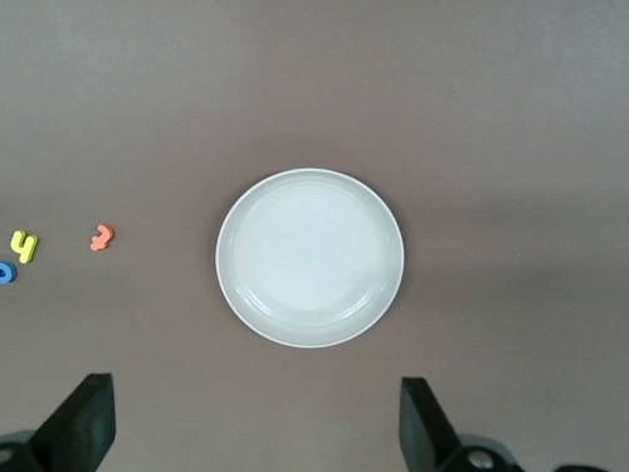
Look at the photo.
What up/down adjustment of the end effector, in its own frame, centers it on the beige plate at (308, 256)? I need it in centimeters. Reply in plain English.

For the arm to point straight at the beige plate at (308, 256), its up/down shift in the end effector's frame is 3.3 cm down.

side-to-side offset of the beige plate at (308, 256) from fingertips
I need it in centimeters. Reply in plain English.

The side offset from the fingertips to the beige plate at (308, 256) works out to 3.1 cm right.

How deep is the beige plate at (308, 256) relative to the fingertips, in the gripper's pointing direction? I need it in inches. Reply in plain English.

The along-axis distance from the fingertips to the beige plate at (308, 256) works out to 14.5 in.

